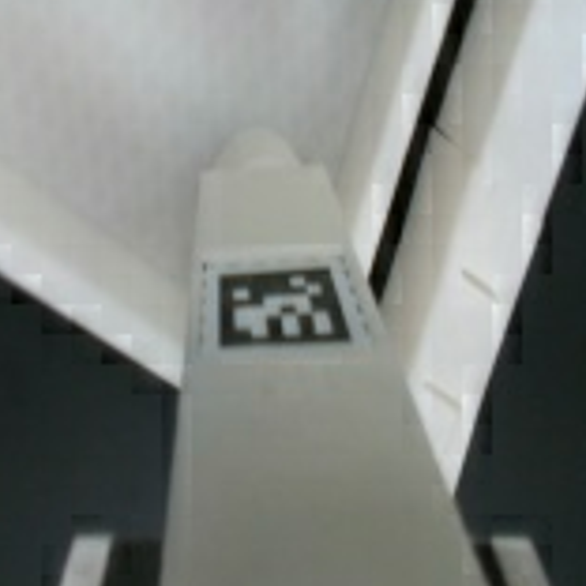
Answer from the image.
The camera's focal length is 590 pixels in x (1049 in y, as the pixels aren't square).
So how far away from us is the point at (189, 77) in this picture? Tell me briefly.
16.8 cm.
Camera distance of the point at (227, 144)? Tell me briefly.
17.3 cm, roughly.
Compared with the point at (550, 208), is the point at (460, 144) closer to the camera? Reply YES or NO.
YES
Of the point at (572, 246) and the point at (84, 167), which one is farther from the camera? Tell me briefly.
the point at (572, 246)
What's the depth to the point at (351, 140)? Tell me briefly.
Maybe 17.5 cm.
